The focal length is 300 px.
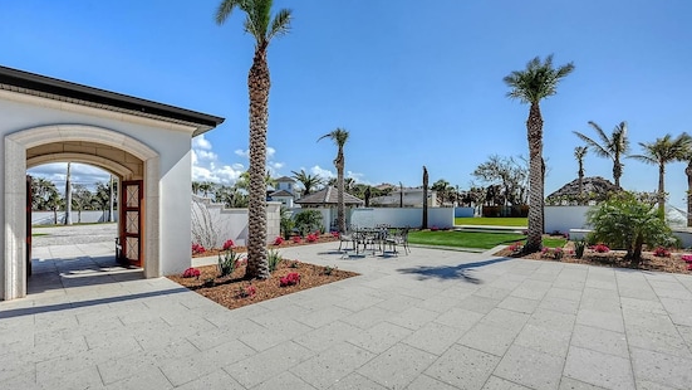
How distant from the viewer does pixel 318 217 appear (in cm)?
1874

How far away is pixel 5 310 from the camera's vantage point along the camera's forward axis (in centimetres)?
516

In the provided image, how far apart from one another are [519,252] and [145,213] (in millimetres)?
13127

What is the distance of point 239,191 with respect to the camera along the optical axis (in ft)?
110

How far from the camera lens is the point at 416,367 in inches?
144

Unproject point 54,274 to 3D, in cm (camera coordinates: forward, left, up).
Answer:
(787, 798, -218)

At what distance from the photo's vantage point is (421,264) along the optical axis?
32.4 feet

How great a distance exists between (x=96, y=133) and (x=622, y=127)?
92.1 ft

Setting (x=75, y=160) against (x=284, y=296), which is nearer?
(x=284, y=296)

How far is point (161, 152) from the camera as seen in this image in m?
7.75

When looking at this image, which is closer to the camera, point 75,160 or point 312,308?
point 312,308

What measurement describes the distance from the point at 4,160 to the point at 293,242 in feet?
35.6

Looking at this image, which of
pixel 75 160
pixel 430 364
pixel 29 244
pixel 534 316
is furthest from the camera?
pixel 75 160

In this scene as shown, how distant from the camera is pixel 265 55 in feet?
25.6

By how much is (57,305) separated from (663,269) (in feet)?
50.5

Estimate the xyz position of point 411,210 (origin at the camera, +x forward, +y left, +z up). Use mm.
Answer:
(25522, -5290, -1320)

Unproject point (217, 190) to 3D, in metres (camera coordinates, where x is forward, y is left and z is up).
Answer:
(45.99, 19.99, 0.64)

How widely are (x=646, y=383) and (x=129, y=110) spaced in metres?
10.1

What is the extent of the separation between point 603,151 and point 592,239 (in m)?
14.6

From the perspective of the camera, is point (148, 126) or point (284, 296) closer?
point (284, 296)

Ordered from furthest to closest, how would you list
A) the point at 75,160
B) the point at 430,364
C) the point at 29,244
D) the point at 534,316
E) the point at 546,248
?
1. the point at 546,248
2. the point at 75,160
3. the point at 29,244
4. the point at 534,316
5. the point at 430,364

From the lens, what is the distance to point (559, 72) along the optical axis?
12.2m

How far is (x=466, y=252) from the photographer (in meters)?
12.6
